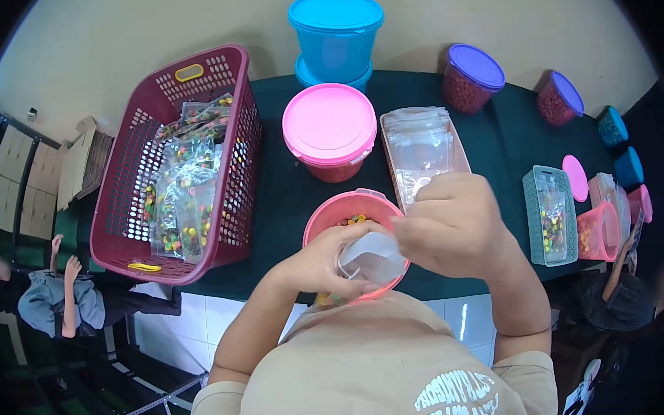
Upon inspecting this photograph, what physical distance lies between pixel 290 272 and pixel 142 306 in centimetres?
174.8

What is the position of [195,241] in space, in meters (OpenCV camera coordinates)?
(-0.339, 0.082, 0.509)

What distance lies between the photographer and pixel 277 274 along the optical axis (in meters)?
0.268

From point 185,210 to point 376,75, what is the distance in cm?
76.3

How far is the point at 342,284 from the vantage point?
22.9 cm

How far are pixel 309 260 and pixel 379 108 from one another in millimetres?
652

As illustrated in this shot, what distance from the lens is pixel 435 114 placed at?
605 millimetres

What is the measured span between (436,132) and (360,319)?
1.818 ft

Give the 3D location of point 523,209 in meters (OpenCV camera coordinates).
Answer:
(0.657, -0.003, 0.606)

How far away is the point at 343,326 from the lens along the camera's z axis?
304 mm

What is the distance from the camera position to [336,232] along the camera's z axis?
0.259 meters

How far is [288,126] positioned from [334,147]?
4.63 inches

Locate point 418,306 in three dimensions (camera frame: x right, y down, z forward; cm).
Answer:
(17.2, 19.3, 41.1)

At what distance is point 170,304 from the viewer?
52.90 inches

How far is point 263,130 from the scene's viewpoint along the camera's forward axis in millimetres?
700

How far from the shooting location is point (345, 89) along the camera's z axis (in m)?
0.497

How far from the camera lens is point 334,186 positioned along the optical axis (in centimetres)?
71.9
